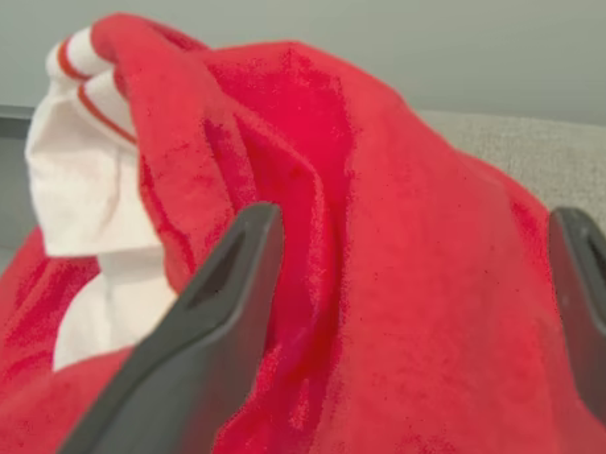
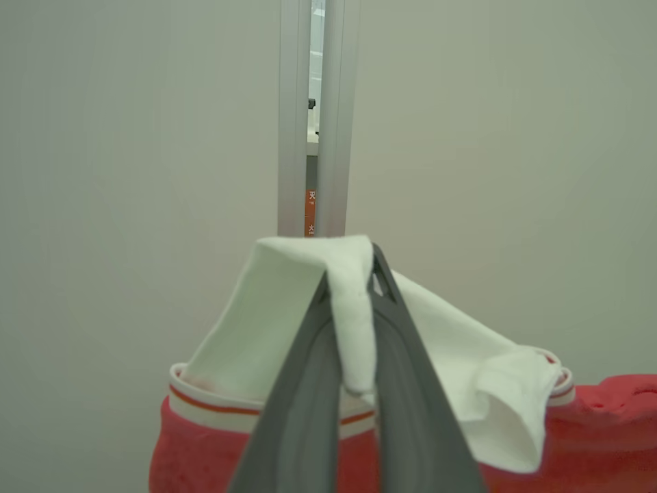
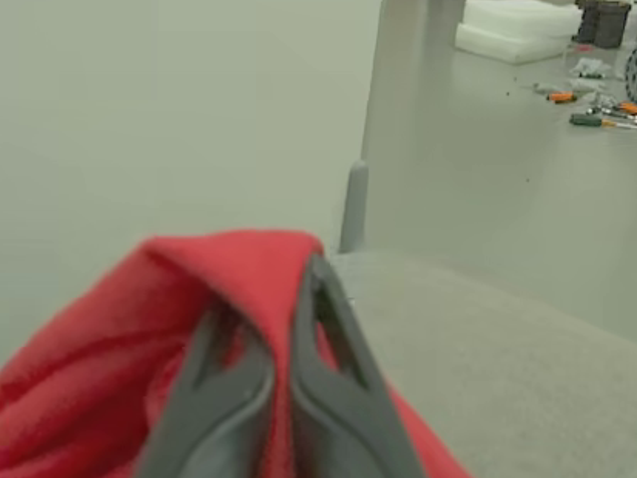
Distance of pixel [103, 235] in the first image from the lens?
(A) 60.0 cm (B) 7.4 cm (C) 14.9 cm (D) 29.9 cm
(C) 14.9 cm
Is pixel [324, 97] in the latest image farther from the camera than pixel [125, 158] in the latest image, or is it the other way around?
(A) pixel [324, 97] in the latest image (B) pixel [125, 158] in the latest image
(A) pixel [324, 97] in the latest image
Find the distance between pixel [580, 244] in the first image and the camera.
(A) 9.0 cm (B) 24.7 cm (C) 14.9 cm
(A) 9.0 cm
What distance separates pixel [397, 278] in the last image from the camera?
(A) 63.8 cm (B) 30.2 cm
(A) 63.8 cm
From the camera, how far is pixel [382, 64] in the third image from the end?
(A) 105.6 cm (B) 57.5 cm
(B) 57.5 cm
